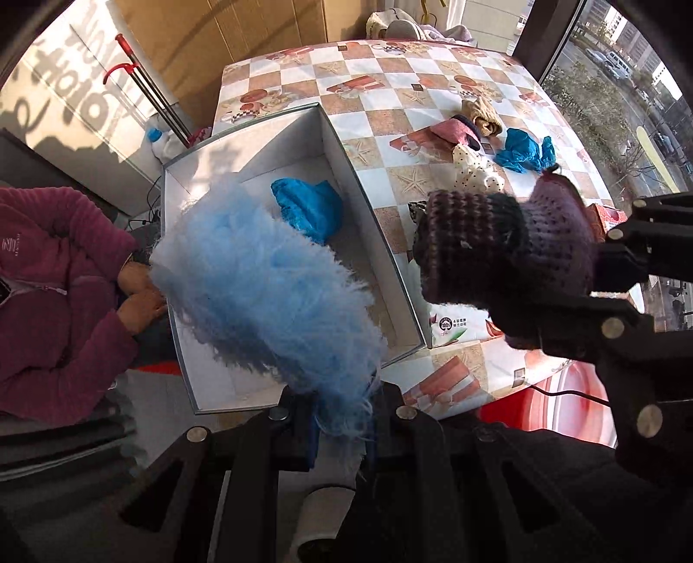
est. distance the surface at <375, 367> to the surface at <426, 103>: 0.465 m
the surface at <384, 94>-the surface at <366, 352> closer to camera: the surface at <366, 352>
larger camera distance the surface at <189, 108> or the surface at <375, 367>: the surface at <189, 108>
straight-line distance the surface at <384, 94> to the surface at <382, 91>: 0.009 m
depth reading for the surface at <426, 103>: 0.356 m
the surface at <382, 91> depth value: 0.364 m
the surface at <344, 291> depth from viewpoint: 0.096 m
